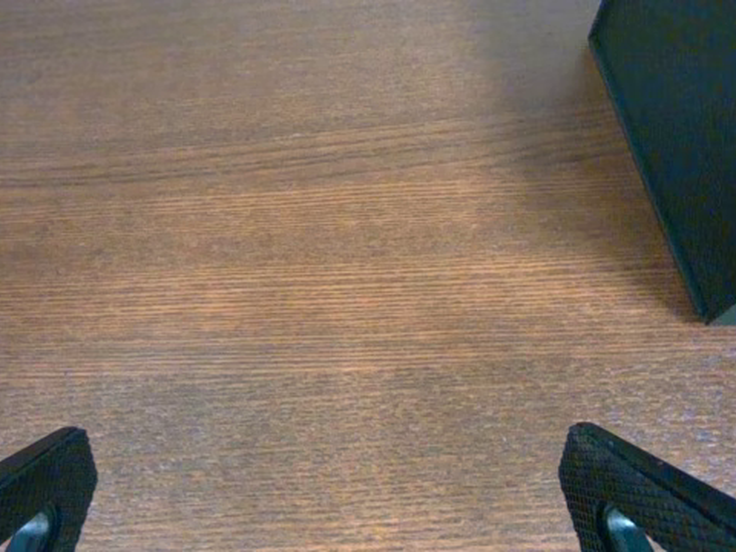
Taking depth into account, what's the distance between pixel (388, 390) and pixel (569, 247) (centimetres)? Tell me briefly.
About 10.4 centimetres apart.
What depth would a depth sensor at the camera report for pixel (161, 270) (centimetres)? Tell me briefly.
It's roughly 22.6 centimetres from the lens.
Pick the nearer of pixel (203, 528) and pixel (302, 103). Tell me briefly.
Pretty sure it's pixel (203, 528).
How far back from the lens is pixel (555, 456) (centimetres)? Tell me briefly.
It's about 18.5 centimetres away.
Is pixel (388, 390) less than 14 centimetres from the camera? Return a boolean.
False
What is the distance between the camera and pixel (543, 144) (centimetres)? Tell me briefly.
Close to 25.9 centimetres.
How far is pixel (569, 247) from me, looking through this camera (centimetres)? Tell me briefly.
Maybe 22.8 centimetres.
